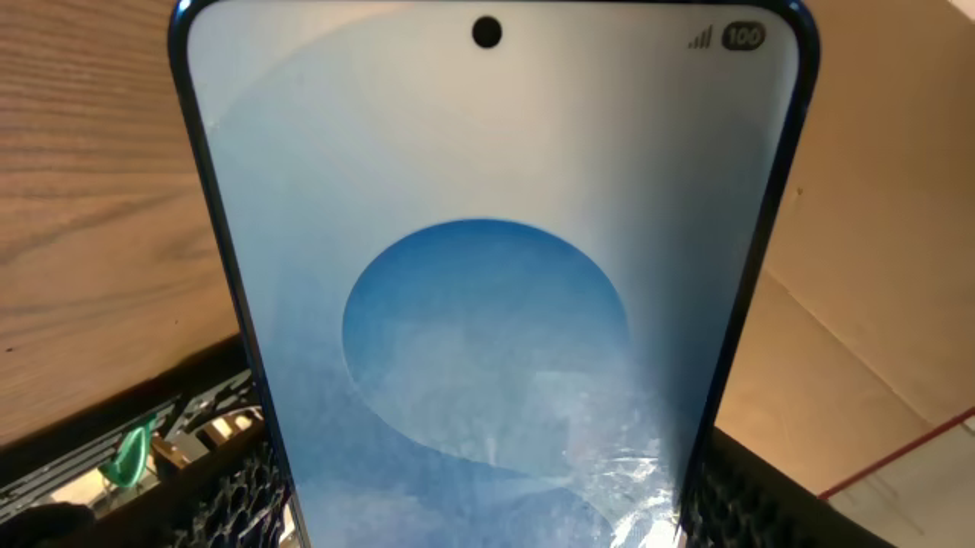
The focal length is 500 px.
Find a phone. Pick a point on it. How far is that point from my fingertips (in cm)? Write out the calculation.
Where the fingertips would meet: pixel (486, 449), depth: about 9.5 cm
Phone: pixel (492, 166), depth: about 6.2 cm
Ahead = object depth - fingertip depth = 6.2 - 9.5 = -3.3 cm
Right of the fingertips: about 0.1 cm
Down from the fingertips: about -4.7 cm
Distance = sqrt(ahead^2 + right^2 + down^2) = sqrt((-3.3)^2 + 0.1^2 + (-4.7)^2) = 5.7 cm
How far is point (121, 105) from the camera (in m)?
0.175
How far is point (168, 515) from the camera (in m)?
0.060
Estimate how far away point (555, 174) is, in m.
0.063
